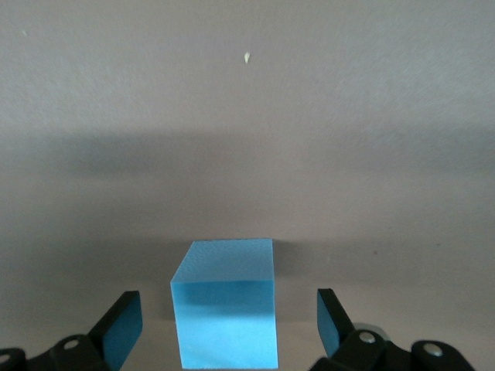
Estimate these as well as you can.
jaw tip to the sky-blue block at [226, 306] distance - 0.7 cm.
